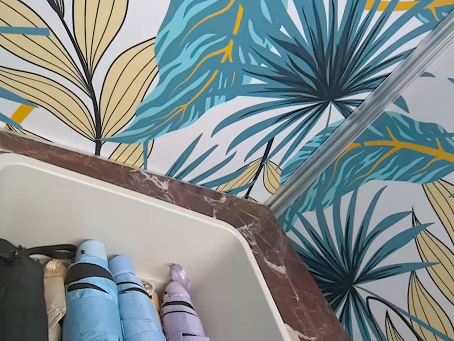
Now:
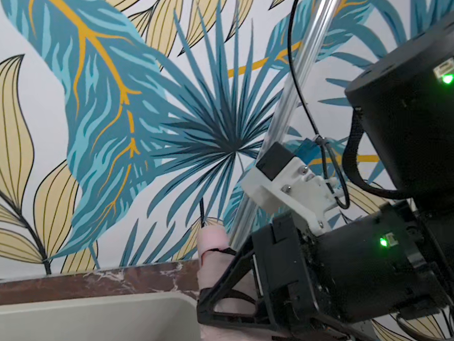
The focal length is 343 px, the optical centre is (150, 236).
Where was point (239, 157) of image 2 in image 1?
[330, 108]
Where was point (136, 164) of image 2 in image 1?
[224, 73]
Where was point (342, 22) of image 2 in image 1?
out of view
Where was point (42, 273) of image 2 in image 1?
[91, 151]
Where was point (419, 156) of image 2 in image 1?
moved
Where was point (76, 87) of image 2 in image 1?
out of view
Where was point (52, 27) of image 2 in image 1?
out of view
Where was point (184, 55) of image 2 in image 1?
out of view
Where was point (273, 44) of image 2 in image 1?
out of view
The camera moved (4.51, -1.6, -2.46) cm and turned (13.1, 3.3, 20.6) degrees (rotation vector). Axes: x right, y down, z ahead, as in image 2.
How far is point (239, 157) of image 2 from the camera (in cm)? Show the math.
Match in image 1: (330, 108)
Lens distortion: small, but non-square pixels can throw off triangulation
Depth ≈ 86.5 cm
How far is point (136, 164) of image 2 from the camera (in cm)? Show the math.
Match in image 1: (224, 73)
Lens distortion: small, but non-square pixels can throw off triangulation
Depth ≈ 69.6 cm
